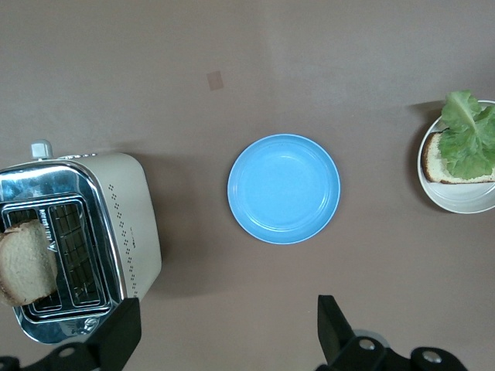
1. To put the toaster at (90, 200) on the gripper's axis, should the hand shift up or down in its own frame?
Up.
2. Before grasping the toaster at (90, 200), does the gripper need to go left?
yes
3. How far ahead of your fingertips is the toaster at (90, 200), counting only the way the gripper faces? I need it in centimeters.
20.9 centimeters forward.
